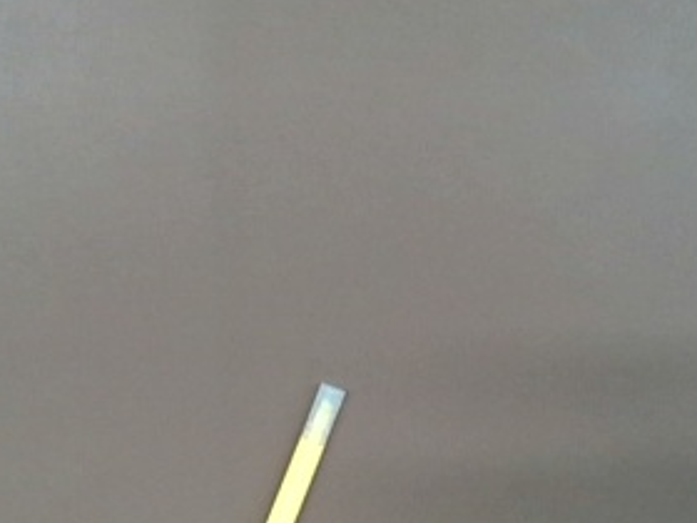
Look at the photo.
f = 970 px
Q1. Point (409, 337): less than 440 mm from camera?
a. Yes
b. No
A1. b. No

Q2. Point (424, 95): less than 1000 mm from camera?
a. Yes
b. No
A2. a. Yes

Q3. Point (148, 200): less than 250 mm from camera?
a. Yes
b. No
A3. b. No

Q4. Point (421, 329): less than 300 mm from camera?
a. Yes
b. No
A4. b. No

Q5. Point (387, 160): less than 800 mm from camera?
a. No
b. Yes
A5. b. Yes

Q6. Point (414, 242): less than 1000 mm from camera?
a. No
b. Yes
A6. b. Yes

